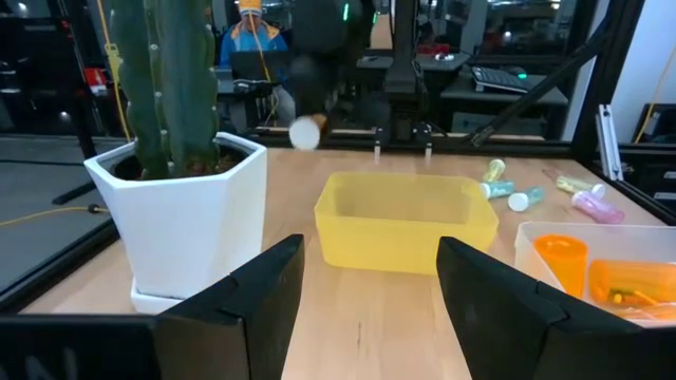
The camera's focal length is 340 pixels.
Tell me the width of the yellow plastic bin at (386, 239) in the real world. [cm]
17.8 cm.
